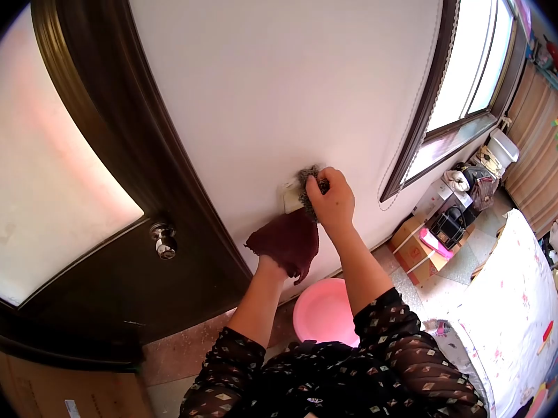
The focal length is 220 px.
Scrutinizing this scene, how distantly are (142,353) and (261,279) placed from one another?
135.7 centimetres

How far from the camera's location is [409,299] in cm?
111.7

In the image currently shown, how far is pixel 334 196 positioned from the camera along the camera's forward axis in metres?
0.328

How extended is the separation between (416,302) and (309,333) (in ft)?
2.727

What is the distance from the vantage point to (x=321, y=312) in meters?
0.851

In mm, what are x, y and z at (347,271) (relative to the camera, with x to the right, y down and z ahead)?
(104, 95, 306)

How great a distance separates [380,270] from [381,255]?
1.196 metres

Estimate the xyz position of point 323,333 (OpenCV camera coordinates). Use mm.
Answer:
(204, 563, 840)

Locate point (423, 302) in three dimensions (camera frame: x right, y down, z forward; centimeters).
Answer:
(97.6, 62.0, 109.4)

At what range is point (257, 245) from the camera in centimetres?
36.6

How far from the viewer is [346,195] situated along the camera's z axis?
1.063 feet

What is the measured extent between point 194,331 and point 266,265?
113.0 centimetres

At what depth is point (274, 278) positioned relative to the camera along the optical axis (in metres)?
0.349

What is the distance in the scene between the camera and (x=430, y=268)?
0.981m

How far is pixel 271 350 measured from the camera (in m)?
1.057

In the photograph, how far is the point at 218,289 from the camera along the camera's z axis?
1.031 m
